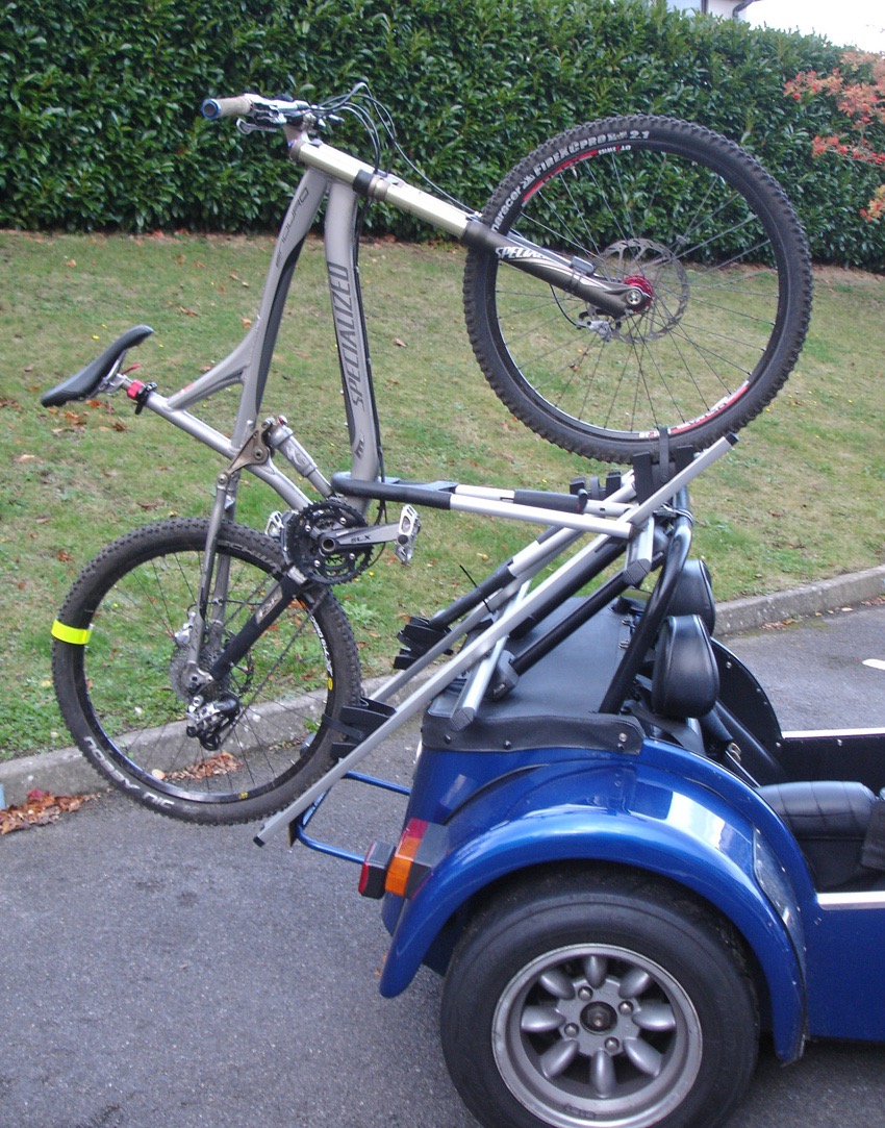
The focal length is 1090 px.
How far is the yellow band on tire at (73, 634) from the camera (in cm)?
326.6
